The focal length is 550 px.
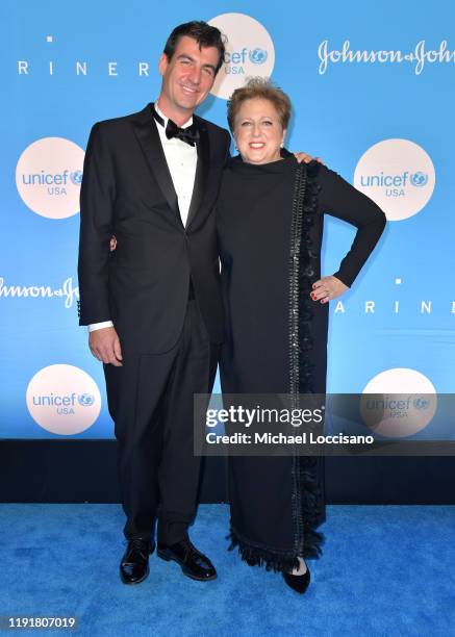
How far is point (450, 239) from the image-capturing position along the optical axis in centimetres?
267

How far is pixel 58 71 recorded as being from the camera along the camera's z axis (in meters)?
2.47

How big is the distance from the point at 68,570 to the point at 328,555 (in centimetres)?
106

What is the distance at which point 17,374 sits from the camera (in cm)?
274

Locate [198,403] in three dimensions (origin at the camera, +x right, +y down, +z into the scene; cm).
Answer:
(-11, 33, 213)

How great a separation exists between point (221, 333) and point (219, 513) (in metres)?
1.06

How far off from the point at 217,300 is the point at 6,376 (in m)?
1.33

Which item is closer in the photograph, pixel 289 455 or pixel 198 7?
pixel 289 455

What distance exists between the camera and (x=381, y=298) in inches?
107

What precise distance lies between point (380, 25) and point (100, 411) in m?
2.26

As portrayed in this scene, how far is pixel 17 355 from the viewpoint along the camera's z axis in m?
2.72

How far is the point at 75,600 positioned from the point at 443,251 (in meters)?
2.21

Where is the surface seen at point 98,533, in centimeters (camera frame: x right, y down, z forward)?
(-57, 96, 244)

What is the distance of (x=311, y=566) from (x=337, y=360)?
3.26ft

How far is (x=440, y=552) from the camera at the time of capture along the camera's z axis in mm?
2338

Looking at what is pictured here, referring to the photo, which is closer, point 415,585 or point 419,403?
point 415,585

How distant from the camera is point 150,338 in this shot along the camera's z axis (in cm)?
198

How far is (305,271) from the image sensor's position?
1.92 metres

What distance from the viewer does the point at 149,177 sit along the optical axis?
1.90 metres

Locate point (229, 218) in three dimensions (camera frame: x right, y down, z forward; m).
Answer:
(0.01, -0.36, 1.94)
